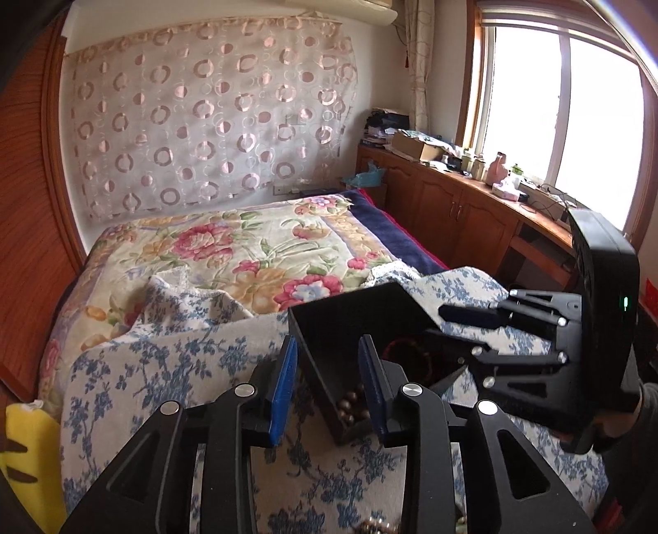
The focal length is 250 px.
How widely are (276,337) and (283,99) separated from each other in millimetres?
1893

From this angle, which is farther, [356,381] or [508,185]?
[508,185]

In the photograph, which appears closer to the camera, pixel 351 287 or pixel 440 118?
pixel 351 287

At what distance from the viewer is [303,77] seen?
1.445 metres

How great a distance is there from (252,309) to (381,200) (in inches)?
58.73

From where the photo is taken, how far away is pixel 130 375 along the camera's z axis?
7.94 inches

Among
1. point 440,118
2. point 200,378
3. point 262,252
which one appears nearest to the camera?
point 200,378

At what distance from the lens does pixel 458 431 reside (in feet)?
0.204

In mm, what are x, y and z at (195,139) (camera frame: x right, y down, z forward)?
(-952, -1005, 1418)

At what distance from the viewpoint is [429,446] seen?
2.02 inches

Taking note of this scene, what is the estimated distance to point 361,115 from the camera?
71.87 inches

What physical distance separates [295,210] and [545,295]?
118.1 centimetres

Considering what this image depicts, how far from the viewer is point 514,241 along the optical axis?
1019mm

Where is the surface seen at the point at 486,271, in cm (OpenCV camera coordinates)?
(88.5, -4.7, 122.4)

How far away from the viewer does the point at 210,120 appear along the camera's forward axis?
138.8 cm

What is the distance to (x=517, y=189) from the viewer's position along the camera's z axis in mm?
1177

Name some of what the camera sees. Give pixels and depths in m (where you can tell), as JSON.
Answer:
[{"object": "pink-flowered quilt", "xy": [246, 250], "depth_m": 0.921}, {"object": "red cord bracelet", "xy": [405, 349]}, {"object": "yellow plush", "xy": [24, 452]}, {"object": "black open box", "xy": [362, 324], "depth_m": 0.276}]

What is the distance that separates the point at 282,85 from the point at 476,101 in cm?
145.2
